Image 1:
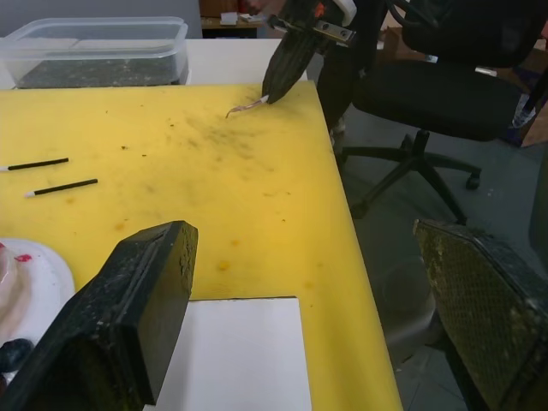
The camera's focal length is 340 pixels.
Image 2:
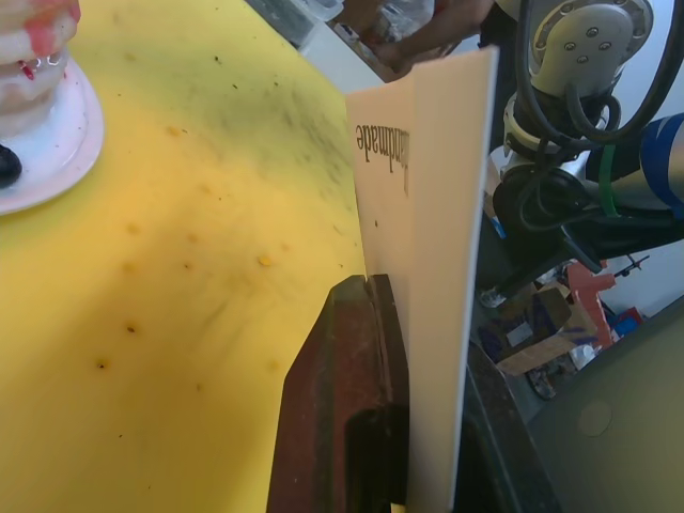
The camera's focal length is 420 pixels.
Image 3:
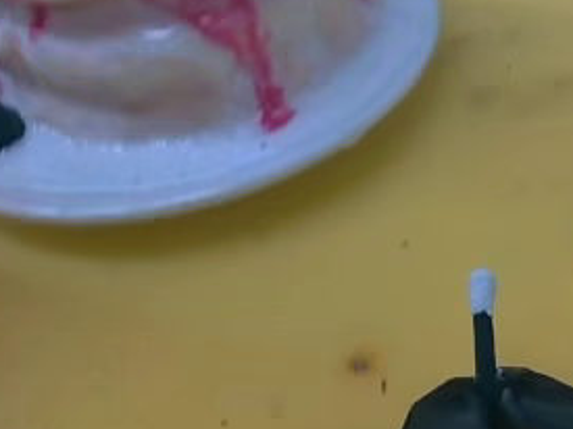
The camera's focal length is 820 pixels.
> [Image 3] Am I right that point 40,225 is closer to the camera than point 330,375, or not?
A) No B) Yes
A
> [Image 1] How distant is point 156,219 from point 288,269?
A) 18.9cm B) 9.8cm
B
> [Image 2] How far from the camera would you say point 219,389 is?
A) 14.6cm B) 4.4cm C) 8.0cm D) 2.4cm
A
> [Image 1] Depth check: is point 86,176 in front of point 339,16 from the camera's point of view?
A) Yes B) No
A
